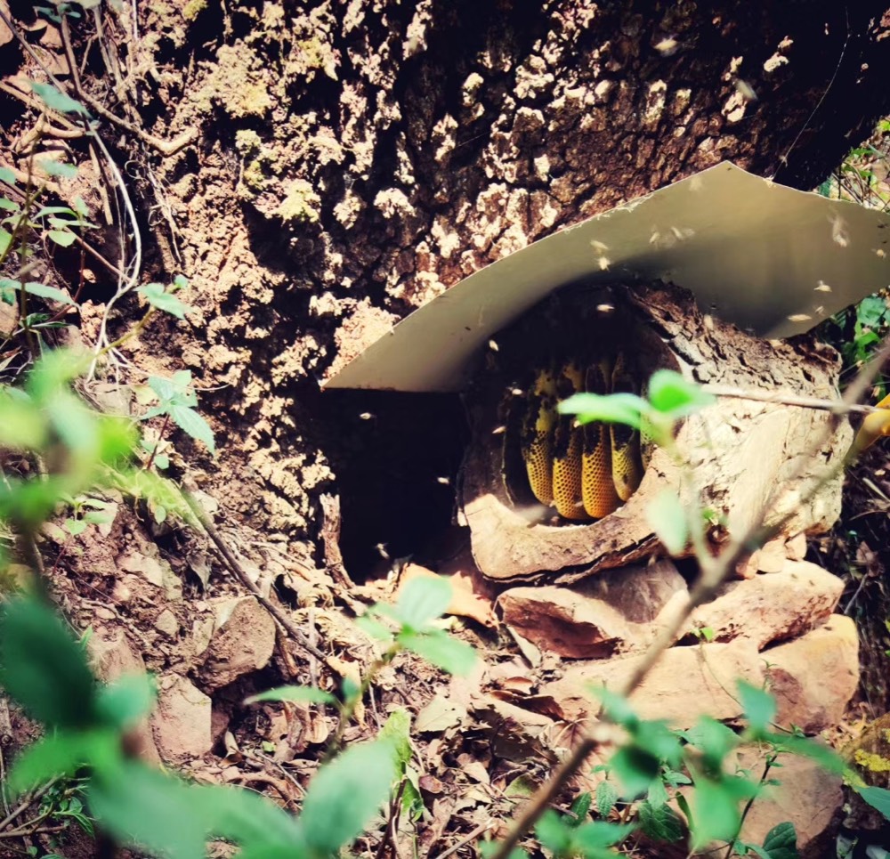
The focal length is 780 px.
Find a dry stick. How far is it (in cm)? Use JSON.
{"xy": [250, 582], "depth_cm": 77.9}
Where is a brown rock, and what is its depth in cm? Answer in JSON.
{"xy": [667, 684], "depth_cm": 83.5}
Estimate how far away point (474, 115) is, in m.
0.866
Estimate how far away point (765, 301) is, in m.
0.949
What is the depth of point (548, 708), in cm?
83.1
